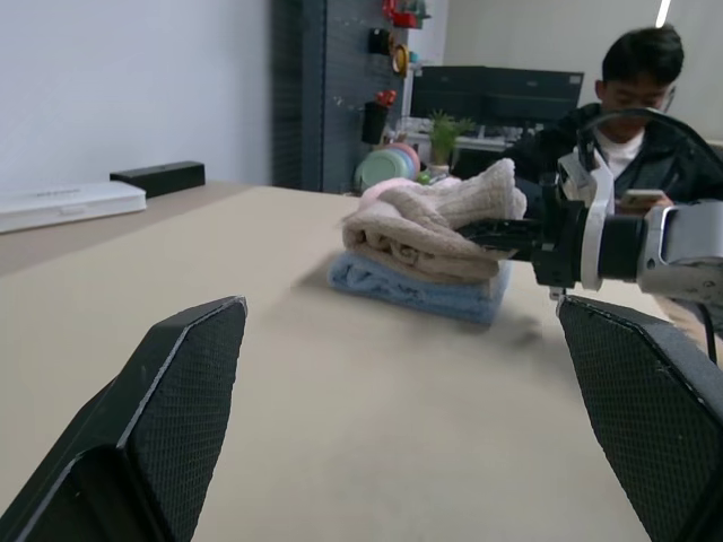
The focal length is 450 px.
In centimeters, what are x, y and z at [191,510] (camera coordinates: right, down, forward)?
(-2.8, 3.9, 7.1)

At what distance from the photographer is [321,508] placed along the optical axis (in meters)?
0.184

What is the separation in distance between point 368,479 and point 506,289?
285 mm

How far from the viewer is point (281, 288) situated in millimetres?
406

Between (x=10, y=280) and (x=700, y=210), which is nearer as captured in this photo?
(x=700, y=210)

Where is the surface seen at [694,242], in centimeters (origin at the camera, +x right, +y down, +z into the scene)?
(20.3, -1.9, 26.8)

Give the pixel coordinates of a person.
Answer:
(627,102)

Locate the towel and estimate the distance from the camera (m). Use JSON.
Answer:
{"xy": [435, 220], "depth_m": 0.387}

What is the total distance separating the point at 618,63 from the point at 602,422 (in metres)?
1.109

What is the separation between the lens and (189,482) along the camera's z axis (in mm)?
71

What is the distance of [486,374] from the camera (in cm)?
29.4

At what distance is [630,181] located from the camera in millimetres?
1005

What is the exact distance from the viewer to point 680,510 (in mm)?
63

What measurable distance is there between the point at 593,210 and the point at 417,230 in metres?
0.135

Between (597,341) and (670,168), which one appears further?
(670,168)

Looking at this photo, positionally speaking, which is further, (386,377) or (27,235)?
(27,235)

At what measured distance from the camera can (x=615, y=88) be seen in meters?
0.965

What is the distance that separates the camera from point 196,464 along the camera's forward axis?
0.240 ft

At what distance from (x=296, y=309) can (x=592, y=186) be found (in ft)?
0.806
